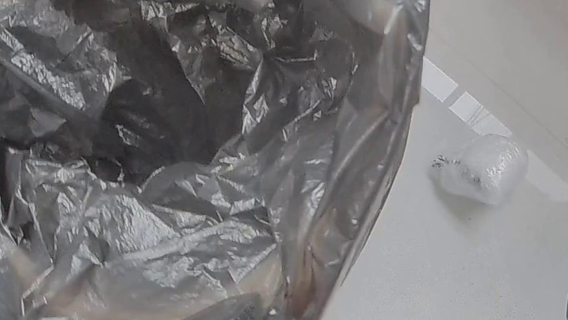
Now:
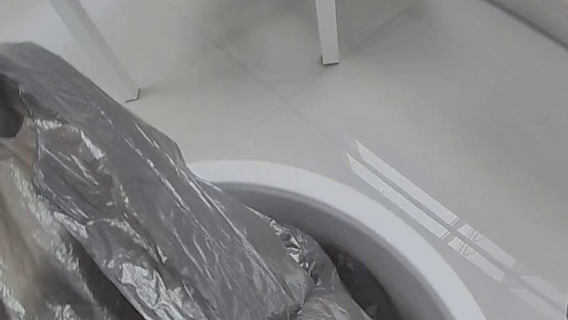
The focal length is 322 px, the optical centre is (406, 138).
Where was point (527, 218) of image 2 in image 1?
[500, 21]
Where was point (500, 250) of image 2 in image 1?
[468, 45]
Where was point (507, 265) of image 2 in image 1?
[474, 60]
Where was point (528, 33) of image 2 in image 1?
out of view
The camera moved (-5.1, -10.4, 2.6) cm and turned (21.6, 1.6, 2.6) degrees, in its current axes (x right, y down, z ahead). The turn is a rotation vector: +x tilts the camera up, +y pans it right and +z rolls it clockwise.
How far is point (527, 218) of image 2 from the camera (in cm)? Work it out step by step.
Match in image 1: (500, 21)
Lens distortion: too large to triangulate
Estimated depth ≈ 39.9 cm
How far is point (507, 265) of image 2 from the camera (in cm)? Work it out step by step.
Match in image 1: (474, 60)
Lens distortion: too large to triangulate
Estimated depth ≈ 36.4 cm
